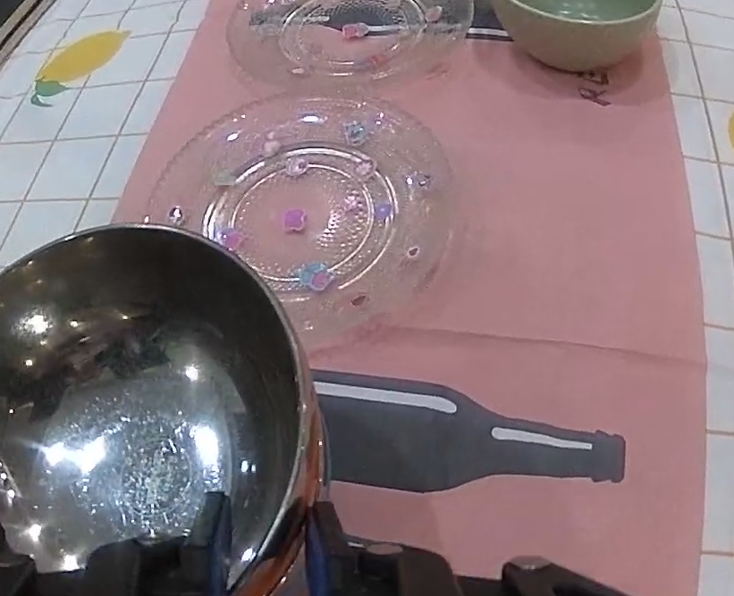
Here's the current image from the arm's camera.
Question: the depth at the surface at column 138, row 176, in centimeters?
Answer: Approx. 35.9 cm

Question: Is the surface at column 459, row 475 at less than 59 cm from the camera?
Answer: Yes

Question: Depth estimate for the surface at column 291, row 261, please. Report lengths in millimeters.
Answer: Approx. 313 mm

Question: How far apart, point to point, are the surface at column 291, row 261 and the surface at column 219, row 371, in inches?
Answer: Approx. 5.4 in

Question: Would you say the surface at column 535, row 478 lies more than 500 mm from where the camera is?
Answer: No

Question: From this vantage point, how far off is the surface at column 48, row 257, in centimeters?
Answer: Approx. 17.7 cm

